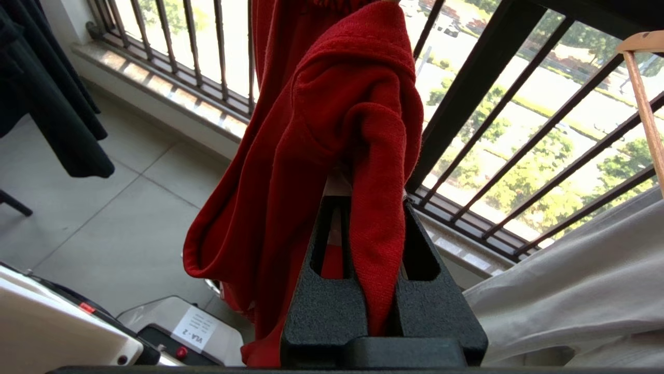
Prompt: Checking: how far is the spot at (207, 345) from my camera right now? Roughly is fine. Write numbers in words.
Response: ninety-one centimetres

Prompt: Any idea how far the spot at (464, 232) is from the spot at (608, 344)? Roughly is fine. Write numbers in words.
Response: seventy-three centimetres

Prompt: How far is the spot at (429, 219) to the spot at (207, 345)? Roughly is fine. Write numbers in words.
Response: eighty-two centimetres

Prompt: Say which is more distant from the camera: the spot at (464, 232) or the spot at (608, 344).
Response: the spot at (464, 232)

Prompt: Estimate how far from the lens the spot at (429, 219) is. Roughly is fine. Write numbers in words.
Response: one hundred twenty-two centimetres

